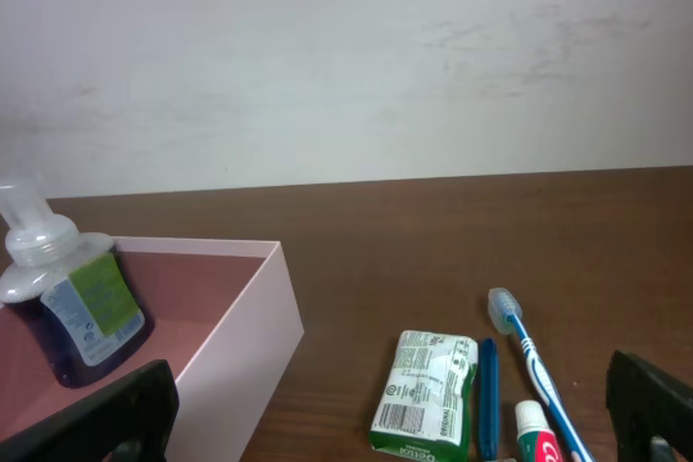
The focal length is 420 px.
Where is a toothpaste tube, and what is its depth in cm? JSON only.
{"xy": [537, 436], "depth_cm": 22.9}
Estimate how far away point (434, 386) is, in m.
0.26
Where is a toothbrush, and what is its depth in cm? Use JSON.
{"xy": [504, 308], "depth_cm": 32.5}
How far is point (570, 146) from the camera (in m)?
0.57
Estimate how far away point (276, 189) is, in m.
0.65
